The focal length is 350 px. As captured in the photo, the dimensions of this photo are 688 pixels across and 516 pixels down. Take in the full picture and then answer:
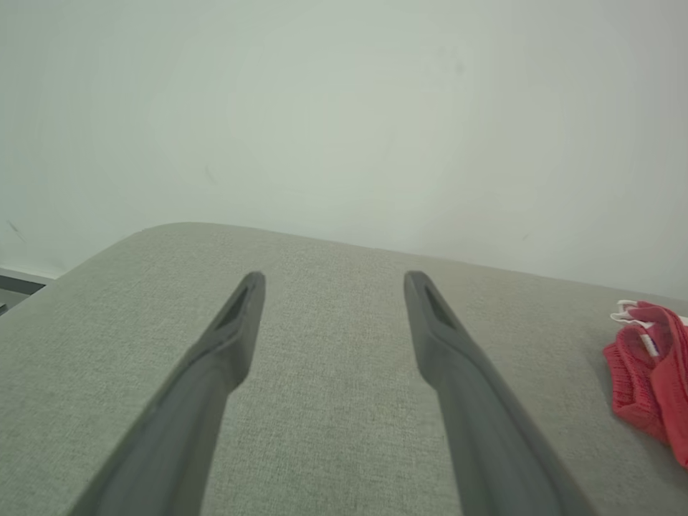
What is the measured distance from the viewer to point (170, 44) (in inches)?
22.09

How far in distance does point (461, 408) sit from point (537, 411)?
229 millimetres

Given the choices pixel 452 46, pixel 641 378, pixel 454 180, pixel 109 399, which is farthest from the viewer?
pixel 454 180

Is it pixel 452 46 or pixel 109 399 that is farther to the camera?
pixel 452 46

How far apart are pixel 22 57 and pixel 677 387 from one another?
0.989 m

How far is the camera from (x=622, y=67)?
0.525m

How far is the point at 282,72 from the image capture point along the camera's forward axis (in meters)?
0.566

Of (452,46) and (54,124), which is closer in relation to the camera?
(452,46)

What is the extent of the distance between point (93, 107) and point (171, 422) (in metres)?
0.756

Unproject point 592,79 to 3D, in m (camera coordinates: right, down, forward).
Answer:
(0.375, -0.270, 0.534)

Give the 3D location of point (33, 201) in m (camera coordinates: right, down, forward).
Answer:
(-0.657, -0.121, 0.692)

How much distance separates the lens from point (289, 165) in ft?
2.044

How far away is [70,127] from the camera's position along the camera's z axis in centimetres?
62.6

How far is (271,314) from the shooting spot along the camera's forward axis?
31.2 centimetres

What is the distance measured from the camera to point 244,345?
0.278 ft

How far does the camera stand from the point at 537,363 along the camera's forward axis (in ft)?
0.976

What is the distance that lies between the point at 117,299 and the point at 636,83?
2.475 feet

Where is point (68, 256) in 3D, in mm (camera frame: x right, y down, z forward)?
(-617, -3, 739)

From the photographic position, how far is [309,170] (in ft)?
2.046

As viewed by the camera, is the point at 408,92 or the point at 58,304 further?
the point at 408,92

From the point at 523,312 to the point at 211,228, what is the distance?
40.8 cm

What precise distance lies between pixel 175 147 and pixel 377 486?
636 millimetres

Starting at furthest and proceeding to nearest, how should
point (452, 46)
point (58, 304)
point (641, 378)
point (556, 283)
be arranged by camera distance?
point (452, 46) → point (556, 283) → point (58, 304) → point (641, 378)
